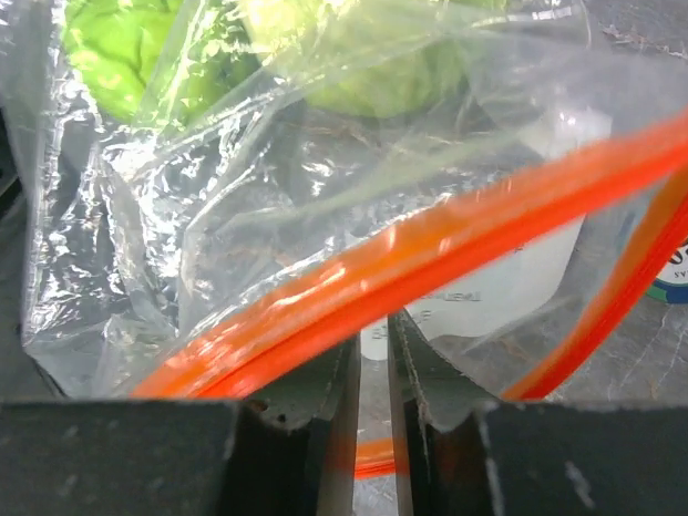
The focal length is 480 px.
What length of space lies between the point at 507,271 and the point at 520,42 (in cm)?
9.8

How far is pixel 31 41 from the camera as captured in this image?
0.278 metres

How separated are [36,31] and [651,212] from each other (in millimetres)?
323

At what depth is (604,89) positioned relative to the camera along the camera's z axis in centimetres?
18.5

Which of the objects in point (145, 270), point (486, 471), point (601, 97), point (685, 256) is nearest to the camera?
point (486, 471)

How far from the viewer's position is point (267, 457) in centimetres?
4.5

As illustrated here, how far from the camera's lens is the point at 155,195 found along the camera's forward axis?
214 millimetres

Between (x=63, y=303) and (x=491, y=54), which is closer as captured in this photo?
(x=491, y=54)

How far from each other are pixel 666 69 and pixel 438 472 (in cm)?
19.8

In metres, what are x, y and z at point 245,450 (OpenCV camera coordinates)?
(-0.008, 0.015, 0.039)

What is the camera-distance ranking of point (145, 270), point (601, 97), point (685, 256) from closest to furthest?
point (685, 256) → point (601, 97) → point (145, 270)

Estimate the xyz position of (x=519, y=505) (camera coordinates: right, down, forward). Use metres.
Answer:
(0.011, 0.016, 0.029)

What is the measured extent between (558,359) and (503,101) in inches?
4.22

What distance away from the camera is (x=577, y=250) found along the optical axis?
17.7 cm

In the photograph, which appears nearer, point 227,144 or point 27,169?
point 227,144

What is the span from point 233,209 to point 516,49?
0.452 ft

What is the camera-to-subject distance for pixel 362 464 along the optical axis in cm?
18.7

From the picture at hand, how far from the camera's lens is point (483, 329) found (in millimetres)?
182

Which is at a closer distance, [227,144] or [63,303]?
[227,144]

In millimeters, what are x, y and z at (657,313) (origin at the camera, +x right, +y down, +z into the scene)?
(115, 21, 166)

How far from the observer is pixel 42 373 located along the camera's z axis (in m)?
0.235

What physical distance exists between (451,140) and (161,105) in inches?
4.78

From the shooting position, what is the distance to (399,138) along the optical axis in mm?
202
